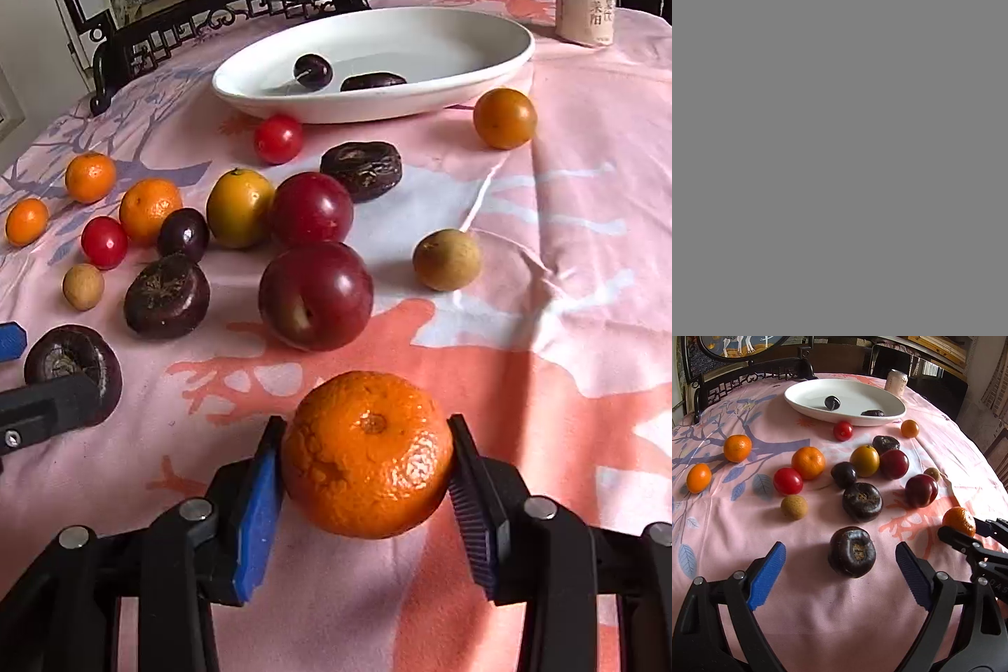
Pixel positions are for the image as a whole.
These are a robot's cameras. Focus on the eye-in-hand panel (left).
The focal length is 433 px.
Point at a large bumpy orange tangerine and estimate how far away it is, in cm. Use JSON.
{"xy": [369, 453], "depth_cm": 9.3}
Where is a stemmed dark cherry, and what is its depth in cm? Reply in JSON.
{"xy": [313, 72], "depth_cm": 28.8}
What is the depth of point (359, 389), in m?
0.104
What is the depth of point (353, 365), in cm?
15.5
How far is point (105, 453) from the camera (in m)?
0.144
